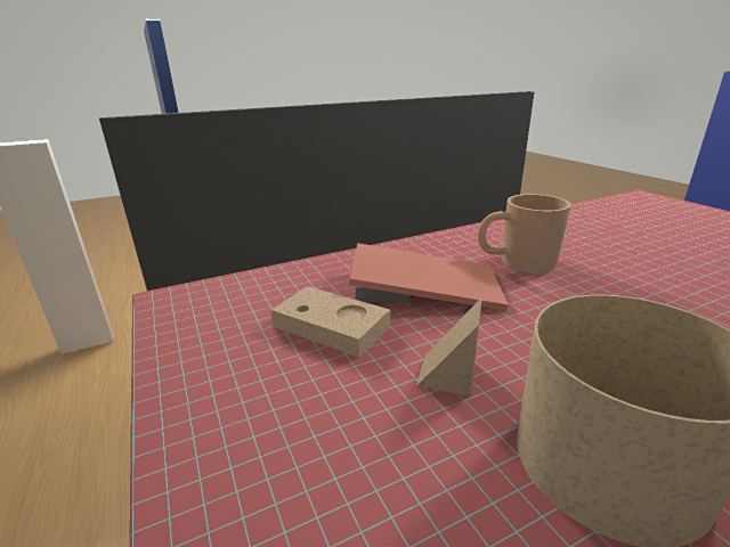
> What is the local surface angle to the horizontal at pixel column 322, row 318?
around 0°
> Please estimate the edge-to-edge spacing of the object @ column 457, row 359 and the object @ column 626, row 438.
around 4 centimeters
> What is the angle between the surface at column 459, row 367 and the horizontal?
around 90°
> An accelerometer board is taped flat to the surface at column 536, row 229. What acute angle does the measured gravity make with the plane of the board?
around 1°
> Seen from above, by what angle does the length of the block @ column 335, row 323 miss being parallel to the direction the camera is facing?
around 58°
